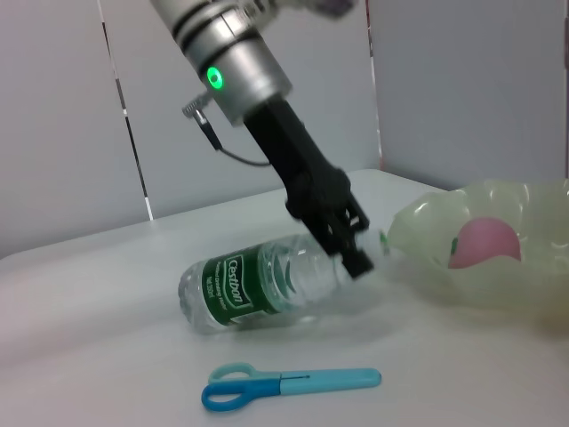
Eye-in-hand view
Distance of the spot at pixel (343, 197) from the lens? A rough figure will do.
39 centimetres
I want the one farther from the camera, the spot at pixel (466, 361) or the spot at pixel (216, 249).
the spot at pixel (216, 249)
For this photo, is the spot at pixel (406, 170) or the spot at pixel (541, 414) closer to the camera?
the spot at pixel (541, 414)
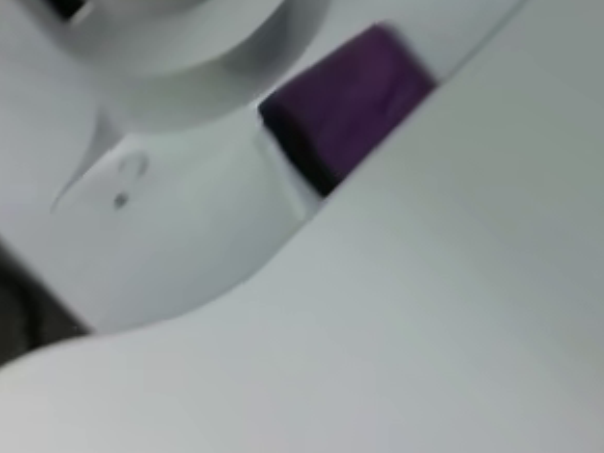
Distance of the spot at pixel (285, 36) from the lens? A rough figure will do.
92 centimetres
I want the one farther from the camera, the spot at pixel (57, 161) or the spot at pixel (380, 252).
the spot at pixel (57, 161)
For this photo, is the spot at pixel (92, 140) or the spot at pixel (573, 404) closer to the camera?
the spot at pixel (573, 404)
